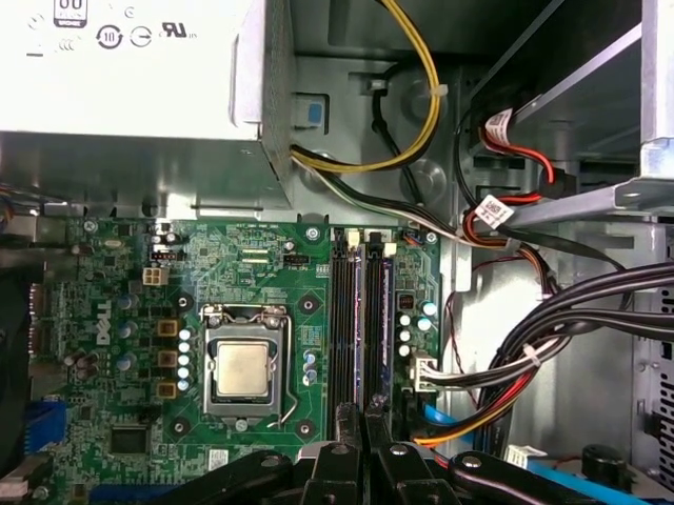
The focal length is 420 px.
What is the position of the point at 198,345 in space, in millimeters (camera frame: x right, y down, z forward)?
(-82, 52, 248)

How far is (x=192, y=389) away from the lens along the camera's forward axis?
24.9 cm

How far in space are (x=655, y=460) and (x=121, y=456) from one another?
13.42 inches

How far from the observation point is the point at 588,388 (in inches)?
11.01

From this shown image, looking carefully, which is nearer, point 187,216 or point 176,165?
point 176,165

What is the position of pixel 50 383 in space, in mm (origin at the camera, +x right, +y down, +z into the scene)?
(-167, 73, 242)

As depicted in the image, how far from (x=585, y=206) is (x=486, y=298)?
0.143 m

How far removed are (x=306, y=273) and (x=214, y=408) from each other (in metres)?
0.097

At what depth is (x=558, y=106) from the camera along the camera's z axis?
179 millimetres

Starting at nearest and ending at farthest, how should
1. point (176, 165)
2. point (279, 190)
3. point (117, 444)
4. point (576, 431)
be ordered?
point (176, 165) → point (279, 190) → point (117, 444) → point (576, 431)

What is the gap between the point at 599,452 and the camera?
0.248 meters

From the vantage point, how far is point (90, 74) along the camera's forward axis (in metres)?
0.110

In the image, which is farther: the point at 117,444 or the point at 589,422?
the point at 589,422

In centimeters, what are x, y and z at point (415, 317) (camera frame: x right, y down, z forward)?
(4.8, 3.6, 25.2)

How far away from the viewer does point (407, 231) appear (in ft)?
0.824

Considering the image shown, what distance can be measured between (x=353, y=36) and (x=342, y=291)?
0.150 metres

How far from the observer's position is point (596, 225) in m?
0.220

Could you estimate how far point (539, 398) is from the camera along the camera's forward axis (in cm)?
27.8

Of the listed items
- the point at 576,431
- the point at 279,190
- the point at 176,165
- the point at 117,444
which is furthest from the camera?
the point at 576,431

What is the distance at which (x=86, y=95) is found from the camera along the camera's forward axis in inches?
4.33

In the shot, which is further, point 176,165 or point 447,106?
point 447,106

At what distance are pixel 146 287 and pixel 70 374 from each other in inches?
2.69

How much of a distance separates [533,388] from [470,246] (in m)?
0.107
